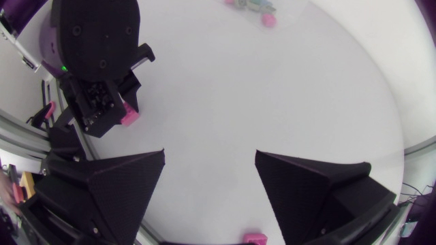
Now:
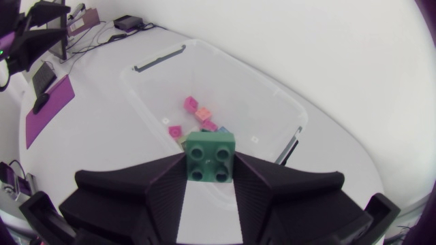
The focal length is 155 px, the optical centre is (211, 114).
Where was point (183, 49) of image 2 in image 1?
out of view
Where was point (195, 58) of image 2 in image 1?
out of view
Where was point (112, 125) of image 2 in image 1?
out of view
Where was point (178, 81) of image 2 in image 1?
out of view
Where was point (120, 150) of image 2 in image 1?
[179, 8]
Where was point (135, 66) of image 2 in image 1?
out of view
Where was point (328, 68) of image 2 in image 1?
out of view
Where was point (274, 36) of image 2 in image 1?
out of view
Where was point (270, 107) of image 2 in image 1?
out of view
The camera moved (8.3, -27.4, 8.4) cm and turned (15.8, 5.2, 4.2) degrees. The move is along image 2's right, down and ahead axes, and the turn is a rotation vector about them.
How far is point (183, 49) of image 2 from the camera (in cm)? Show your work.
Same point in image 1: out of view, so can't triangulate
Estimated depth ~ 30.8 cm
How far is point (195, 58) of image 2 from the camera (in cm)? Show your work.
Same point in image 1: out of view, so can't triangulate
Estimated depth ~ 32.8 cm
